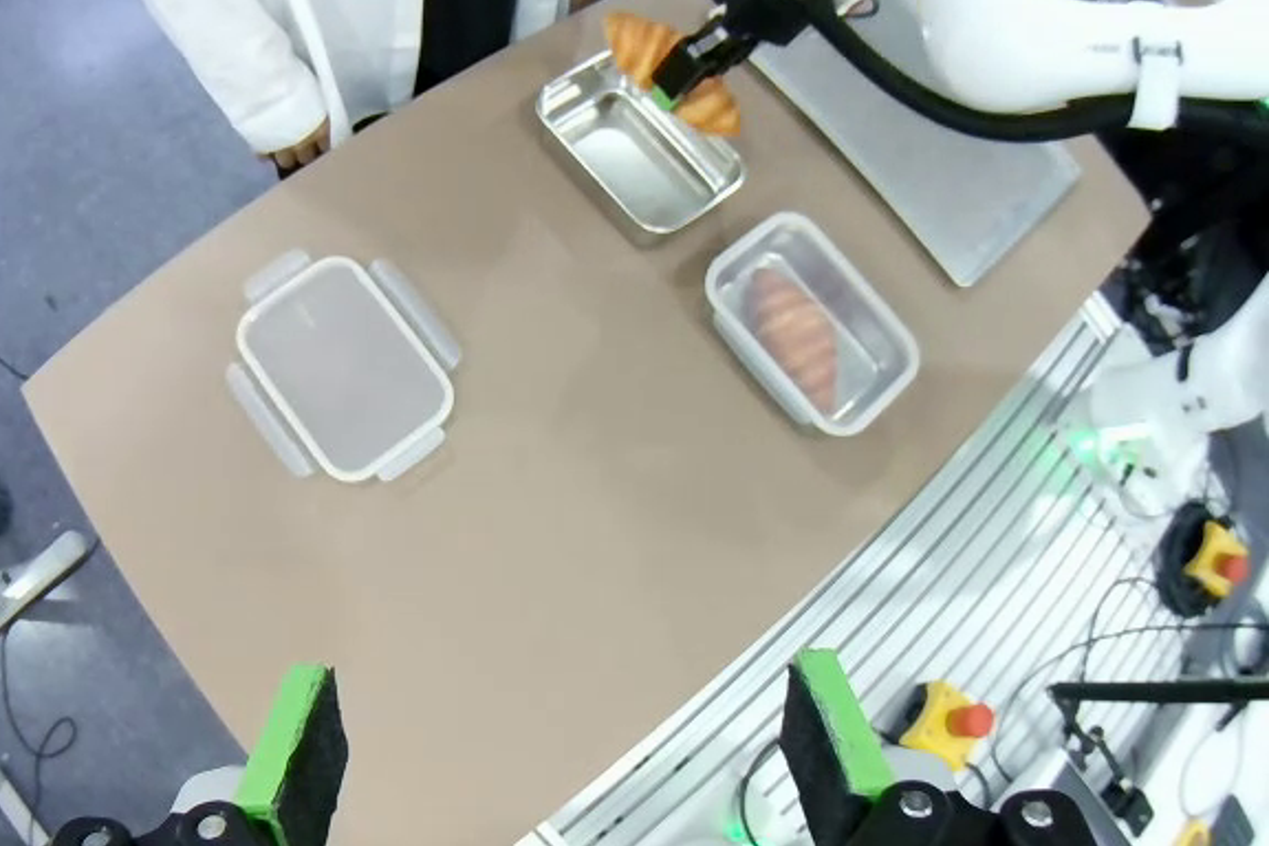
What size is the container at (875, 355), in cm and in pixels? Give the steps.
Real size ~ 19.4 cm
Edge pixels: (736, 243), (882, 411)
Apparent size = sqrt((882 - 736)**2 + (411 - 243)**2) = 223 px
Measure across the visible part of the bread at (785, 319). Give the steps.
Real size ~ 12.5 cm
Edge pixels: (751, 277), (836, 381)
Apparent size = sqrt((836 - 751)**2 + (381 - 277)**2) = 134 px
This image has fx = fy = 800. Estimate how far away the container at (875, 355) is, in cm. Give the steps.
Distance = focal length * real size / apparent size = 800 * 19.4 / 223 = 69.6 cm
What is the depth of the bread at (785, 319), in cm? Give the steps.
Distance = focal length * real size / apparent size = 800 * 12.5 / 134 = 74.6 cm
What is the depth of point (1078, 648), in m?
0.847
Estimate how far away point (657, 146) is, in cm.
74.1
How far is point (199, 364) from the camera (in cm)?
65.4
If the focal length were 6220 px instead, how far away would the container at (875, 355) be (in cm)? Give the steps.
Distance = focal length * real size / apparent size = 6220 * 19.4 / 223 = 541.1 cm
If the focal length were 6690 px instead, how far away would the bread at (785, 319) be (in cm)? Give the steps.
Distance = focal length * real size / apparent size = 6690 * 12.5 / 134 = 624.1 cm
